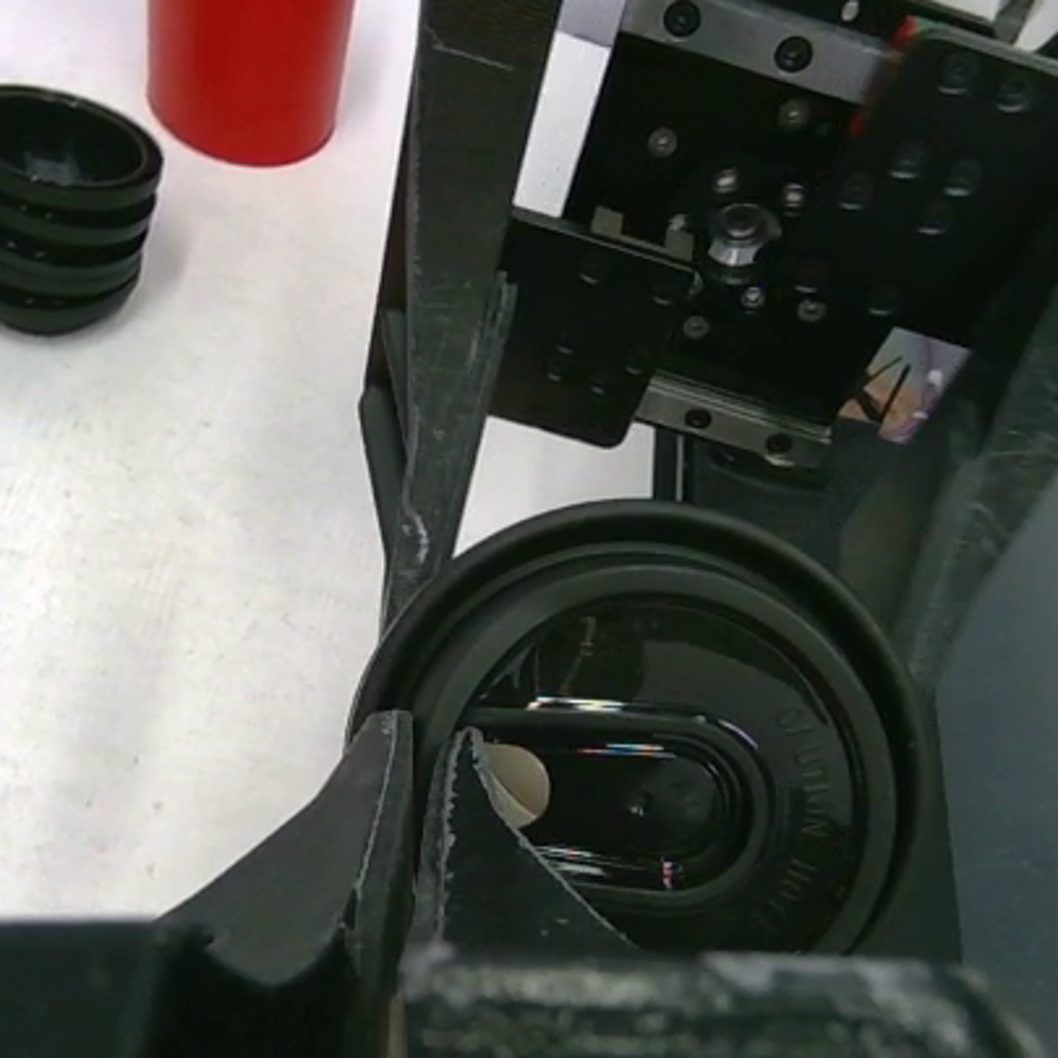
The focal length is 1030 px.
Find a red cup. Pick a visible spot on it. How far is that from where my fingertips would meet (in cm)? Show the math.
Where the fingertips would meet: pixel (424, 746), depth ≈ 14.9 cm
Red cup: pixel (246, 61), depth ≈ 51.3 cm
Ahead = object depth - fingertip depth = 51.3 - 14.9 = 36.4 cm
Right of the fingertips ≈ -10.2 cm
Down from the fingertips ≈ -30.2 cm
Total distance = √(ahead² + right² + down²) = √(36.4² + (-10.2)² + (-30.2)²) = 48.4 cm
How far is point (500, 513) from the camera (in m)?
0.496
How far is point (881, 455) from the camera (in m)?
0.578
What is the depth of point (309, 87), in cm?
54.1
